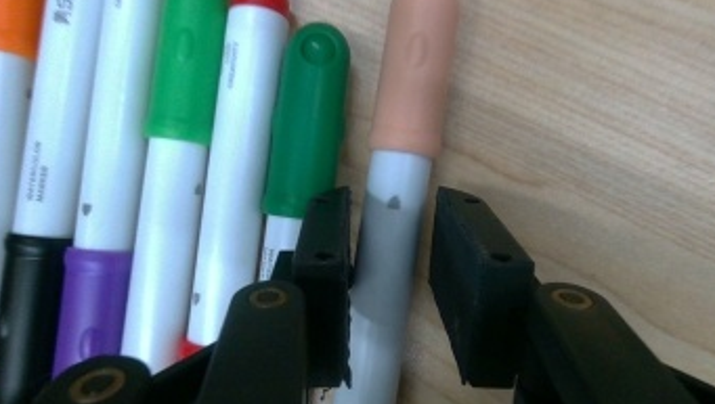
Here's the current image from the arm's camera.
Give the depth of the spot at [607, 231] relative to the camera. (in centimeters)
Around 11.1 cm.
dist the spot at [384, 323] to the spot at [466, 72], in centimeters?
Just about 6.7 cm.
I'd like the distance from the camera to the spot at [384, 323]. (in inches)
Somewhere near 3.5 in.
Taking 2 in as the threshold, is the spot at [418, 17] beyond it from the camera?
Yes
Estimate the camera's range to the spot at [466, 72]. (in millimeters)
Somewhere near 116 mm.
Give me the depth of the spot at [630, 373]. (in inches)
About 2.2 in from the camera.
